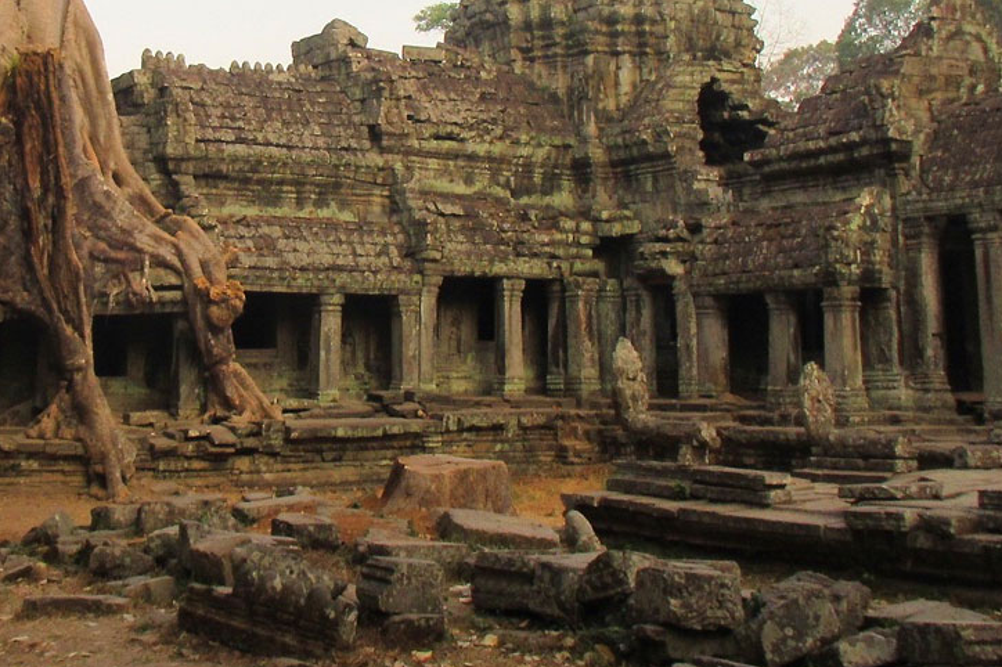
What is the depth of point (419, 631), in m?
7.262
